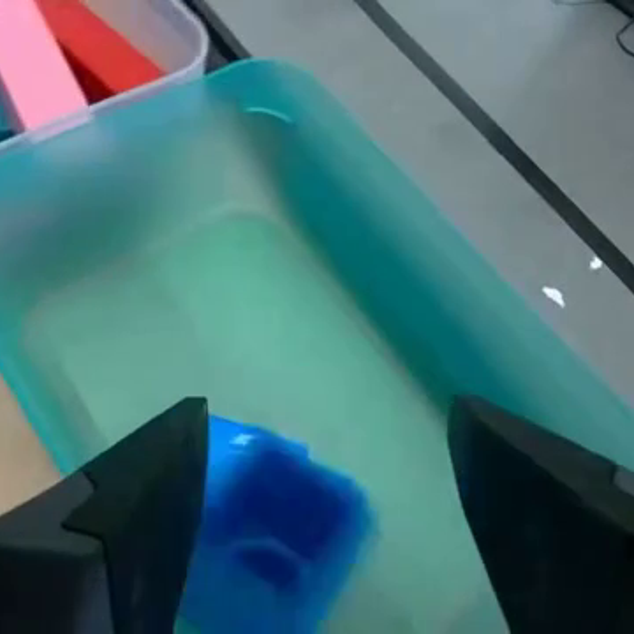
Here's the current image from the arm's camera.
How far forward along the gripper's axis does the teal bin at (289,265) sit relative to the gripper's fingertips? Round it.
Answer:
It's 13 cm.
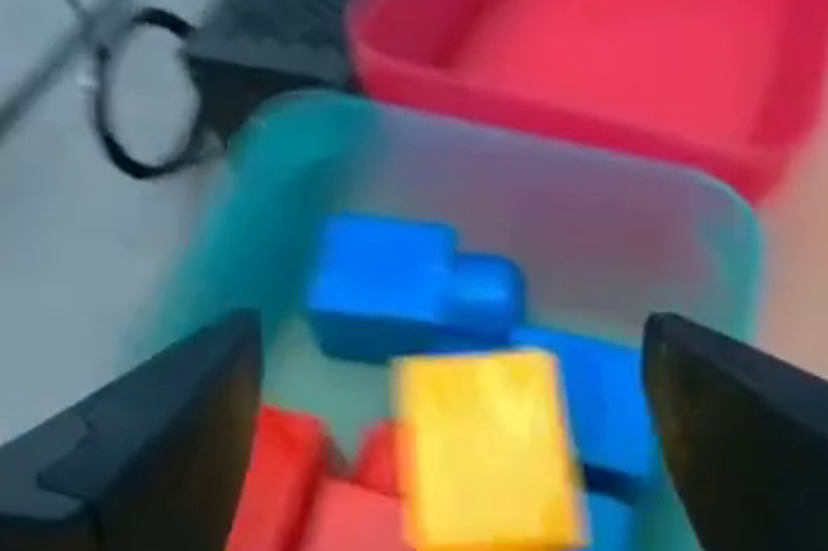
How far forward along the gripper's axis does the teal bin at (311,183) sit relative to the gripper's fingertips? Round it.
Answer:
It's 11 cm.
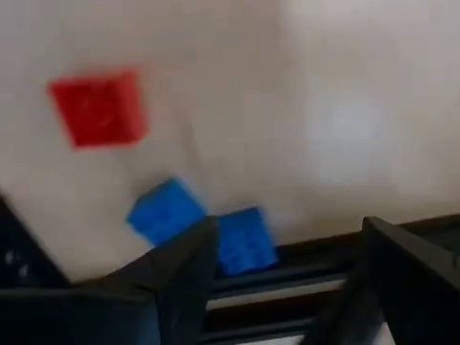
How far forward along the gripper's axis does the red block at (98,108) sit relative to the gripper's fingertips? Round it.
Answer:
It's 4 cm.
